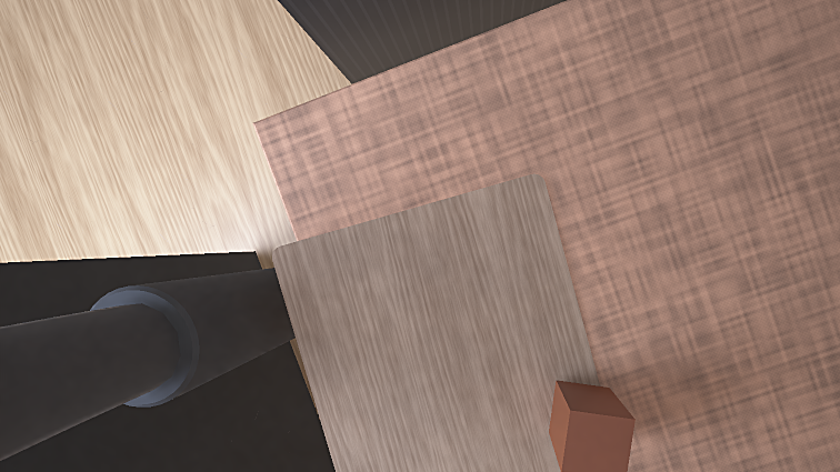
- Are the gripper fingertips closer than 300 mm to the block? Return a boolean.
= true
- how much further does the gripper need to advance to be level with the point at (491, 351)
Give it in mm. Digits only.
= 239
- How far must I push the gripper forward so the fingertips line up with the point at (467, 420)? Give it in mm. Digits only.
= 238
